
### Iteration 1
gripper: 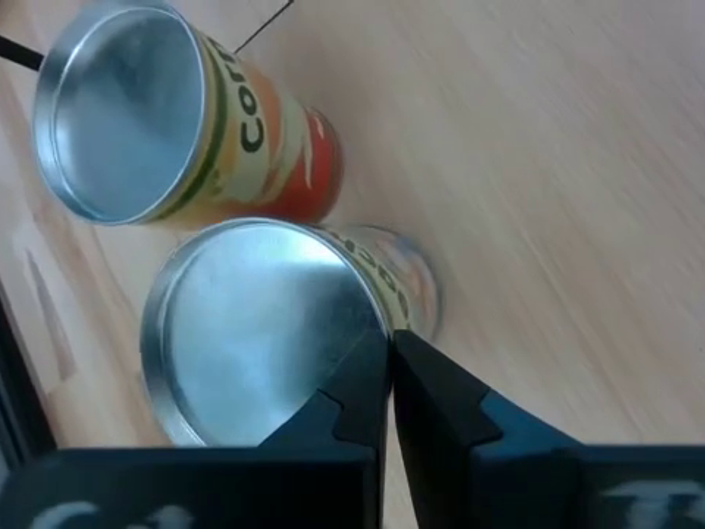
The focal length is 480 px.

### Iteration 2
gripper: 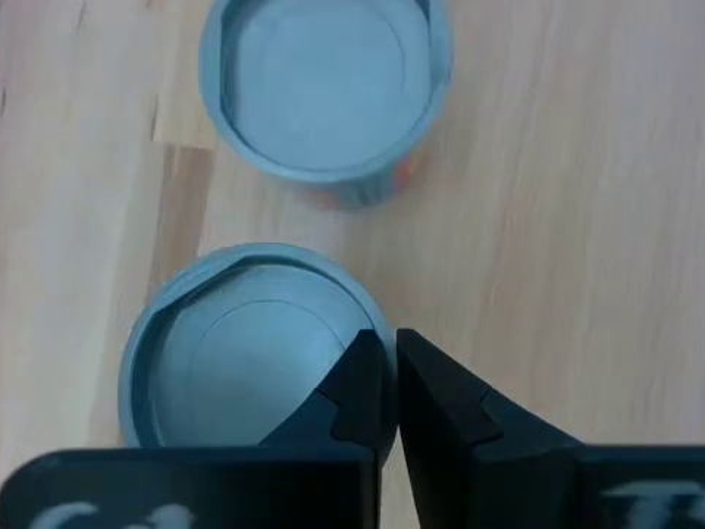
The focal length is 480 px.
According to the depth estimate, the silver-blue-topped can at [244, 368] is 11.5cm from the camera.
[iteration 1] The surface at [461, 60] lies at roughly 19.7cm from the camera.
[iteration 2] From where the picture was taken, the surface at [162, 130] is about 22.7cm away.
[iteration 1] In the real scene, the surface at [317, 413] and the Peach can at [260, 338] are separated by 5.6cm, point to point.
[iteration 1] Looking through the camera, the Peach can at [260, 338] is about 12.0cm away.
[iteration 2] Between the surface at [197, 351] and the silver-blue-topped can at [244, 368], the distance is 1.3cm.
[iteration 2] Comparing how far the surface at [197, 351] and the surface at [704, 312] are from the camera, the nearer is the surface at [197, 351].
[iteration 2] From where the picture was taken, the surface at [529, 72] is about 21.4cm away.
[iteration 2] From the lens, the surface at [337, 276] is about 10.9cm away.
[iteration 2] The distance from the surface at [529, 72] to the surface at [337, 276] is 16.0cm.
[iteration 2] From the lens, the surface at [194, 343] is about 11.6cm away.
